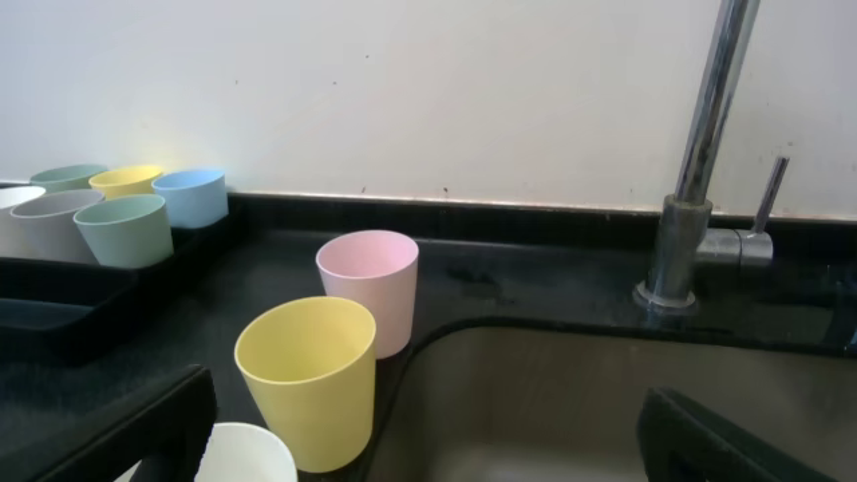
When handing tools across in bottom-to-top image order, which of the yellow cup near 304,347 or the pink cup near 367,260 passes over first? The yellow cup.
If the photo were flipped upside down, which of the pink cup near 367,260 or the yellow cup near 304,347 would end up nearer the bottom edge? The pink cup.
